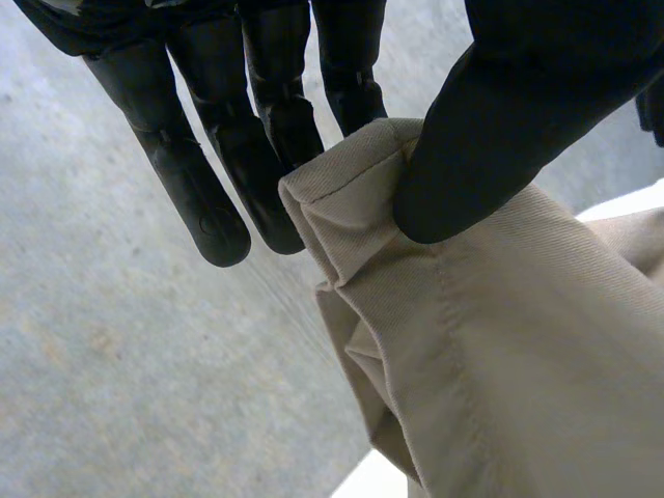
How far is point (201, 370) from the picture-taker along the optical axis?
2.037 feet

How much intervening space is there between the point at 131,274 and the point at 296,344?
28.0 centimetres

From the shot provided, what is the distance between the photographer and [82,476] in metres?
0.546

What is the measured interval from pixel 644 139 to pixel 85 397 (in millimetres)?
1370

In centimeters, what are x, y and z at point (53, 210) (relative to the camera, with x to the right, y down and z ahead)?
(-41.9, -6.4, 60.5)

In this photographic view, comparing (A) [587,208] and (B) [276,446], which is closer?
(B) [276,446]

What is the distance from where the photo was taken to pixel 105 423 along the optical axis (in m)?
0.567

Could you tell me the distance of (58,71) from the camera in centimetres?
65.1

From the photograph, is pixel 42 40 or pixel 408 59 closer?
pixel 42 40

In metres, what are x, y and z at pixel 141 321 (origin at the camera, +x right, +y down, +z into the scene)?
(-0.288, 0.103, 0.610)

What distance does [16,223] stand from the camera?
0.586 meters

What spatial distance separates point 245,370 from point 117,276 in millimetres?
242

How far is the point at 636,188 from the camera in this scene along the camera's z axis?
1.017m

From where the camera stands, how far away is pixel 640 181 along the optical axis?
102.8cm

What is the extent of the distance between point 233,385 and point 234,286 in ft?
0.506

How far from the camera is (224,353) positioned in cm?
63.6

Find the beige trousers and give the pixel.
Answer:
[488,343]

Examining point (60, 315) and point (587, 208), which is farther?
point (587, 208)
